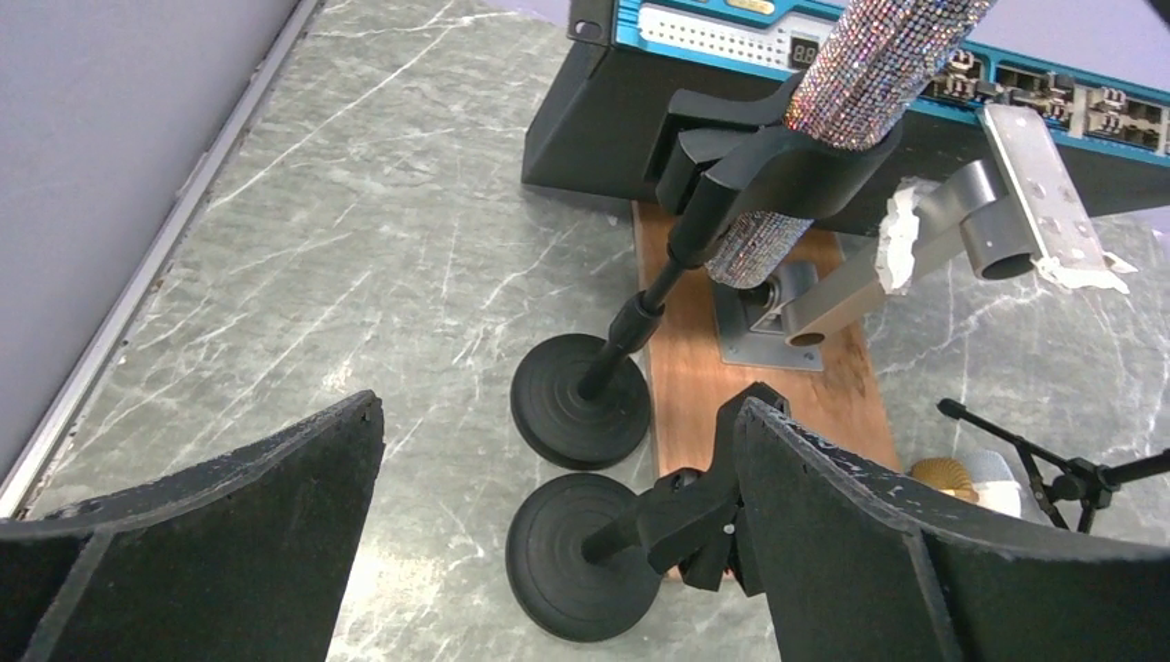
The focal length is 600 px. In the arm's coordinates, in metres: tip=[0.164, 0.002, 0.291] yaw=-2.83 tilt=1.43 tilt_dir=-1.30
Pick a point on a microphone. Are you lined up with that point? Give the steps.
Microphone: pixel (896, 37)
Spot straight below the gripper: (450, 576)
Gap right in the picture ≈ 0.096 m
Gap up in the picture ≈ 0.121 m
Picture right, in the arm's axes = (cos(yaw), sin(yaw)) = (cos(-2.83), sin(-2.83)) = (-0.952, -0.307)
Picture up, in the arm's axes = (-sin(yaw), cos(yaw)) = (0.307, -0.952)
Move = gap right * picture right + gap up * picture up = 0.096 * (-0.952, -0.307) + 0.121 * (0.307, -0.952) = (-0.054, -0.145) m
Target = tip + move = (0.164, 0.002) + (-0.054, -0.145) = (0.110, -0.143) m
Distance to move = sqrt((-0.054)^2 + (-0.145)^2) = 0.155 m
Lined up (within 0.02 m)? 0.155 >= 0.02, so no
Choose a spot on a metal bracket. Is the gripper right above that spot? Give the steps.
Metal bracket: pixel (754, 344)
Spot straight below the gripper: (450, 576)
Gap right in the picture ≈ 0.234 m
Gap up in the picture ≈ 0.200 m
Picture right, in the arm's axes = (cos(yaw), sin(yaw)) = (cos(-2.83), sin(-2.83)) = (-0.952, -0.307)
Picture up, in the arm's axes = (-sin(yaw), cos(yaw)) = (0.307, -0.952)
Move = gap right * picture right + gap up * picture up = 0.234 * (-0.952, -0.307) + 0.200 * (0.307, -0.952) = (-0.161, -0.262) m
Target = tip + move = (0.164, 0.002) + (-0.161, -0.262) = (0.003, -0.260) m
Distance to move = sqrt((-0.161)^2 + (-0.262)^2) = 0.308 m
Lined up (within 0.02 m)? 0.308 >= 0.02, so no
